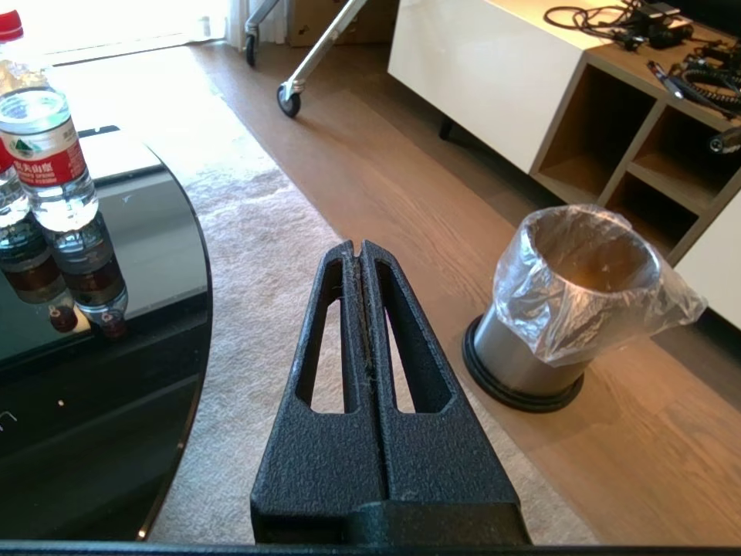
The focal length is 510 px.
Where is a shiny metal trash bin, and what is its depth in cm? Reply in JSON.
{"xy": [561, 310], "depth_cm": 69.1}
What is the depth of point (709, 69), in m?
0.909
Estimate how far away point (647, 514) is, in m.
0.800
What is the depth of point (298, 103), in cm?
156.9
